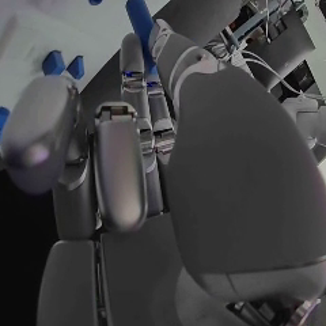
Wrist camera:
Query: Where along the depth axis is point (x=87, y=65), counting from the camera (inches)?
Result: approximately 9.0 inches
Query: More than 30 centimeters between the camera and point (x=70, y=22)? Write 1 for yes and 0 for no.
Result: 0
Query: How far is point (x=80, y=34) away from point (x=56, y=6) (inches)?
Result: approximately 2.0 inches
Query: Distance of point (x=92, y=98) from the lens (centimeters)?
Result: approximately 35.2 centimeters
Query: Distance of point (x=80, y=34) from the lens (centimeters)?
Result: approximately 16.4 centimeters
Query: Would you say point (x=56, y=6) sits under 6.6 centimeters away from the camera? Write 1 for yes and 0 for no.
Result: 0
